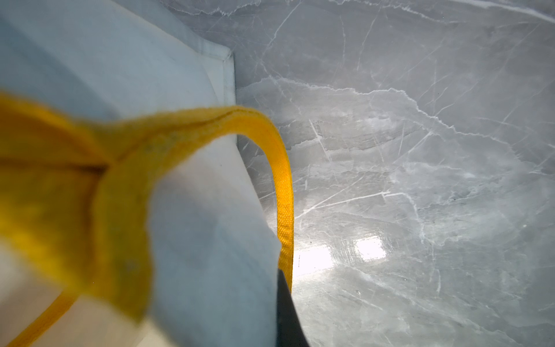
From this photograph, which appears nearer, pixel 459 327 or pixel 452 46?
pixel 452 46

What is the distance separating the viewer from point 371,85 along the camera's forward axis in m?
0.21

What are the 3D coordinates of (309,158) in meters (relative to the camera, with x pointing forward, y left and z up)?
(0.231, -0.045, 0.013)

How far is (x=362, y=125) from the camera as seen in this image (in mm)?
218

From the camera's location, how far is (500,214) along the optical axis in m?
0.21

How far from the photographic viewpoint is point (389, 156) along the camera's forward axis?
8.59 inches

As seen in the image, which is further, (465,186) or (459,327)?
(459,327)

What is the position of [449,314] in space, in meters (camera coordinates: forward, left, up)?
(0.231, -0.211, -0.160)

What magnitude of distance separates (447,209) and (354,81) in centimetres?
16.8

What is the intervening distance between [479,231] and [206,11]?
386 millimetres

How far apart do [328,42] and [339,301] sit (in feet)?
0.95

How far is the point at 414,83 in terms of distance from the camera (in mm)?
206

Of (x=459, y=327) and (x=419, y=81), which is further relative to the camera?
(x=459, y=327)

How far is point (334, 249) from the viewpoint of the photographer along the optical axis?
0.24 m

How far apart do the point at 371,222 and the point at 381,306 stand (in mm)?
103

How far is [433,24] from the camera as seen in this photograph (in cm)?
19.6

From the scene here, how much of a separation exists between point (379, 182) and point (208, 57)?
23.6 centimetres

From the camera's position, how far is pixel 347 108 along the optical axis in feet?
0.72

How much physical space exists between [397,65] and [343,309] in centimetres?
27.7

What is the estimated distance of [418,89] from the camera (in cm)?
20.6

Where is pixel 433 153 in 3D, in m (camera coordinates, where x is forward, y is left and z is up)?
(0.211, -0.176, 0.016)
